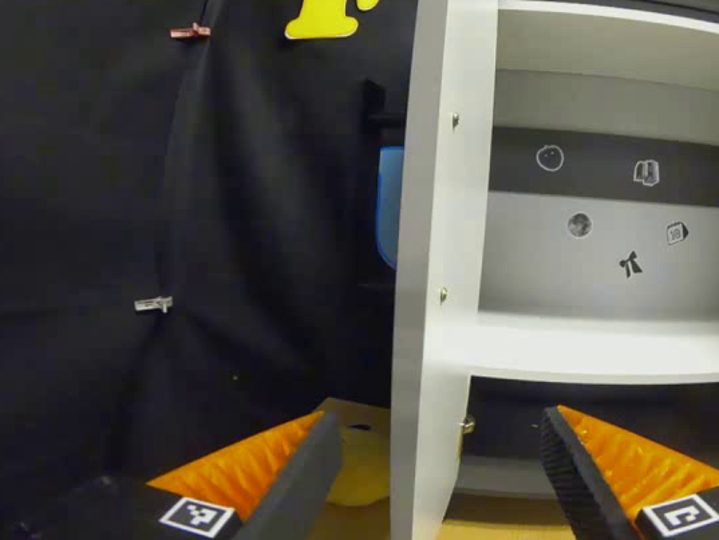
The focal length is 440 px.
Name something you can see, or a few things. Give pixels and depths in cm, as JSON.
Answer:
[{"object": "cabinet", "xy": [644, 129], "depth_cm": 55.7}]

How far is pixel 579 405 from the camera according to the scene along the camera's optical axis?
65.9cm

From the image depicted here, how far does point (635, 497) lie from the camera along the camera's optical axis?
7.8 cm

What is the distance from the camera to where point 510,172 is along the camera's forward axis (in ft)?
2.143

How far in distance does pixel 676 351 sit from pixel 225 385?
999mm

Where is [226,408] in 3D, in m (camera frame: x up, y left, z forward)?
(-0.424, 0.366, 1.069)

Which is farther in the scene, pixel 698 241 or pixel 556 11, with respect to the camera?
pixel 698 241

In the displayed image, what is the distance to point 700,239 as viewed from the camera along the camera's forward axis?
0.561 m

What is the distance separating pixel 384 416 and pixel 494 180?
0.679 meters

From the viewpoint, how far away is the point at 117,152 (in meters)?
0.767

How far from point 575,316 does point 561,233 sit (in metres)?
0.159

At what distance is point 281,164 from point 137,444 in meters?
0.847

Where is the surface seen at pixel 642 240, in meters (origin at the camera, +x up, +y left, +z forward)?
(0.043, -0.467, 0.602)

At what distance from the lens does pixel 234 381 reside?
41.60 inches

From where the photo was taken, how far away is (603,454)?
0.104 m

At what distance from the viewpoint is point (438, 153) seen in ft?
0.560

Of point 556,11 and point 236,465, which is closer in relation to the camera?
point 236,465

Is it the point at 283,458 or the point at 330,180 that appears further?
the point at 330,180
